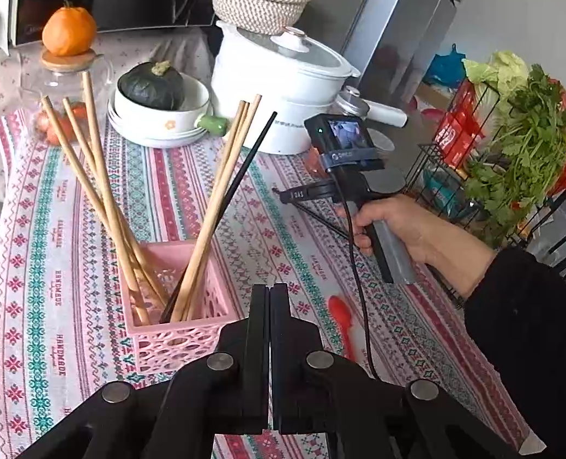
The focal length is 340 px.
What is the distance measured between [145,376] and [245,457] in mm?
115

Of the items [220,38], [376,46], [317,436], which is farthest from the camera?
[220,38]

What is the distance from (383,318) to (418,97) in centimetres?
271.0

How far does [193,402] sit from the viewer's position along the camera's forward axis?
0.064 metres

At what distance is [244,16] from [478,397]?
665 millimetres

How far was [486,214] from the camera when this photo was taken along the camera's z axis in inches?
22.72

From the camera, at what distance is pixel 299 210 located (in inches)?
19.95

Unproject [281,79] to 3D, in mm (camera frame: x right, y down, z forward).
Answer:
(-2, -221, 461)

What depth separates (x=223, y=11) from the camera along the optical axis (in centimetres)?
46.7

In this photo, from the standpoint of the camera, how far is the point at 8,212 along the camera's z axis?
30.3 centimetres

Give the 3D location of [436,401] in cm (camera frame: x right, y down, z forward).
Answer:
(3.5, 4.0, 6.4)

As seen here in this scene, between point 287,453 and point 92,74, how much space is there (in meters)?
0.540

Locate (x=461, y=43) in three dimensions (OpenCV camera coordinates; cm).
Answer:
(156.3, -157.0, 226.5)

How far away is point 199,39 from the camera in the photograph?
2.354ft

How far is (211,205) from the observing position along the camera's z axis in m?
0.236

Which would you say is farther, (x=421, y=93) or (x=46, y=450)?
(x=421, y=93)

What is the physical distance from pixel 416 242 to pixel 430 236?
2.2 cm

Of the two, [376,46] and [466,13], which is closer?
[376,46]

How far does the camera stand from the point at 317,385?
0.077 meters

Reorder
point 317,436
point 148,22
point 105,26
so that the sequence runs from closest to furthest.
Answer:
1. point 317,436
2. point 105,26
3. point 148,22

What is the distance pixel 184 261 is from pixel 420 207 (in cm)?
27.9

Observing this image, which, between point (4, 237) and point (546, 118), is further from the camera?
point (546, 118)

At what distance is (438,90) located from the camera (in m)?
2.454
